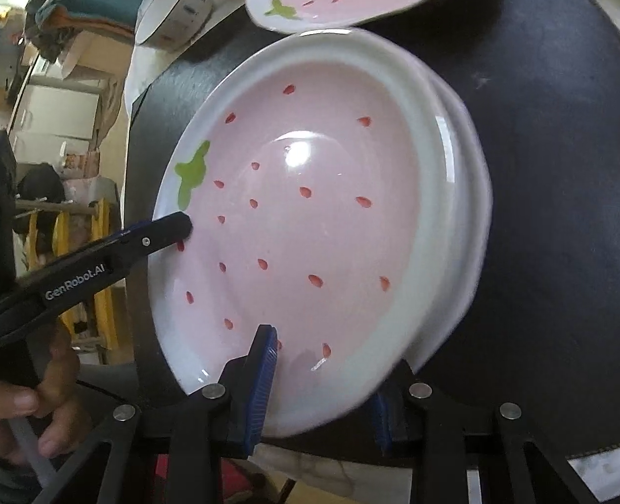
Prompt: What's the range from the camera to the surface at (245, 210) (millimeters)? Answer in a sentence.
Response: The distance from the camera to the surface at (245, 210) is 167mm.

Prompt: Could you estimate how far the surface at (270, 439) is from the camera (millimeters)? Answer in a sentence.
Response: Relative to the camera, the surface at (270, 439) sits at a depth of 177mm.

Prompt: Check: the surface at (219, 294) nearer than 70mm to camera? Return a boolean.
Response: false

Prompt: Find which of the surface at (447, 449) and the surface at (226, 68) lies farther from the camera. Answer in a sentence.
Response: Between the surface at (447, 449) and the surface at (226, 68), the one lying at greater depth is the surface at (226, 68).

